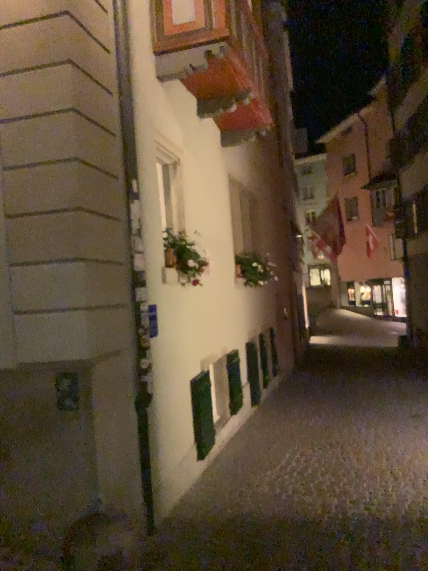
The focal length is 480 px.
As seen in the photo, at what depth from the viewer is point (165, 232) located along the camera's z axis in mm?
4492

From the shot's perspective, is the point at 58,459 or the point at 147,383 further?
the point at 147,383

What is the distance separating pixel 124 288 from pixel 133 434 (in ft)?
3.41

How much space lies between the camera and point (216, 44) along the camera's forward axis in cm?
455

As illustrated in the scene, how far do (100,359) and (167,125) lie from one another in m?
2.52

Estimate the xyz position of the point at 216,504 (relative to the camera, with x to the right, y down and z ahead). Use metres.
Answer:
(0.03, 1.92, 4.11)

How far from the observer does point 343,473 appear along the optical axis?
4680mm

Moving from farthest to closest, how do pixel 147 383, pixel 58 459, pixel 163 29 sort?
pixel 163 29, pixel 147 383, pixel 58 459

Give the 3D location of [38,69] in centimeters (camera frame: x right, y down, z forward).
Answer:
(-114, -137, 312)

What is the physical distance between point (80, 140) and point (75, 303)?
1.05 metres

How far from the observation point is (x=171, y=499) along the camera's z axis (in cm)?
423

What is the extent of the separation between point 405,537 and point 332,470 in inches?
52.7

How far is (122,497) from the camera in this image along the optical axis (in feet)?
10.1

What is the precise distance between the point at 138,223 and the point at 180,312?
3.83 feet

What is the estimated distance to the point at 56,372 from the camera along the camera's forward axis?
306cm

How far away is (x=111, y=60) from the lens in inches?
143

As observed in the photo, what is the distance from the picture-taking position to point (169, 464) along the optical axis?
14.7 feet

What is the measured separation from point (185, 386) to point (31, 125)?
291cm

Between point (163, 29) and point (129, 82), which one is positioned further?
point (163, 29)

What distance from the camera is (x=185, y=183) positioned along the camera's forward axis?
495 centimetres

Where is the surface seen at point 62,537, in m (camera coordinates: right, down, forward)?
(-0.95, 1.63, 3.02)

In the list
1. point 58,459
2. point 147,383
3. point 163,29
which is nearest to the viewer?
point 58,459

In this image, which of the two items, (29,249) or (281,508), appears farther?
(281,508)
